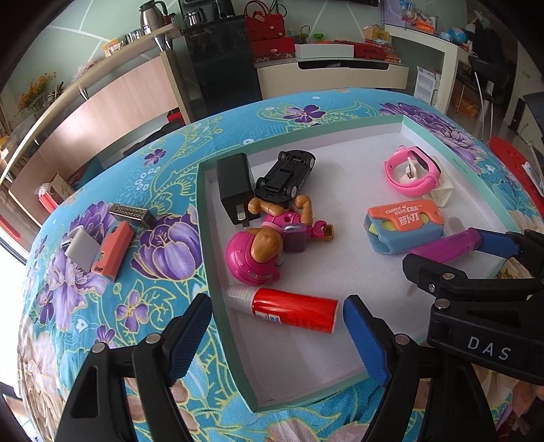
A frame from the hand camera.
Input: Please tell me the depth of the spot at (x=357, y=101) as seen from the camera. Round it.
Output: Around 12 inches.
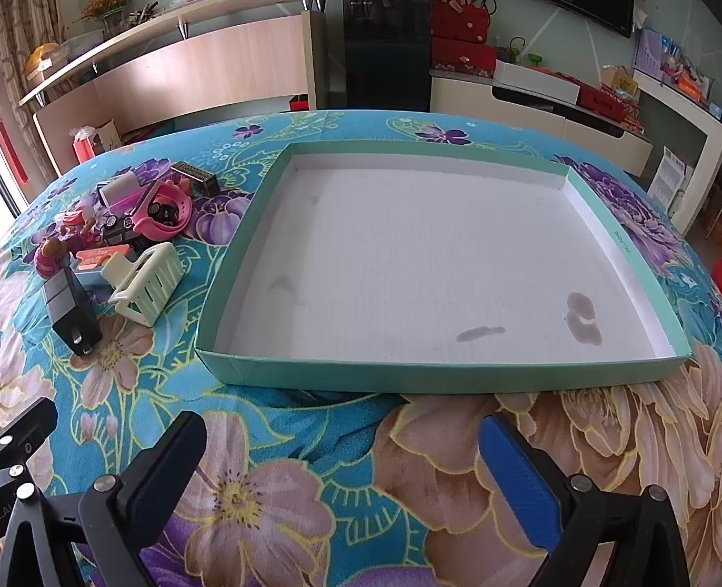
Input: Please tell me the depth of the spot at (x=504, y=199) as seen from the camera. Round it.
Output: Around 11 inches.
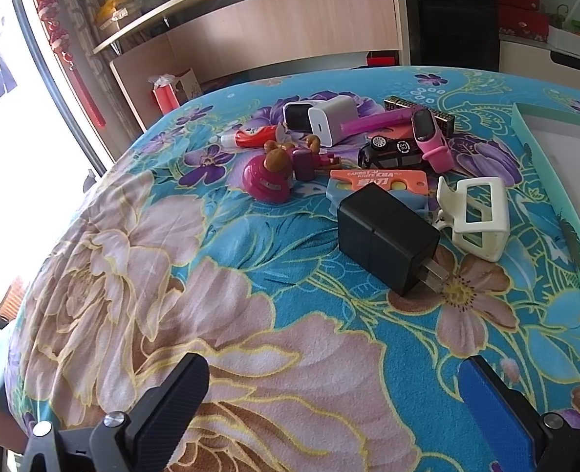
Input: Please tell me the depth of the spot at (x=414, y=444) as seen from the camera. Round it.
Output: Around 4 inches.
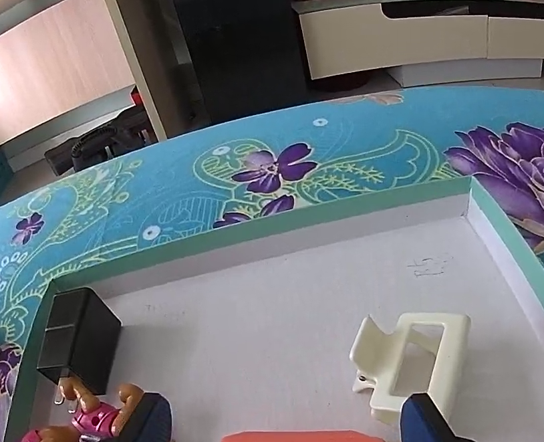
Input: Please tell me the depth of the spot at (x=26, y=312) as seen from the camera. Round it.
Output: Around 11 inches.
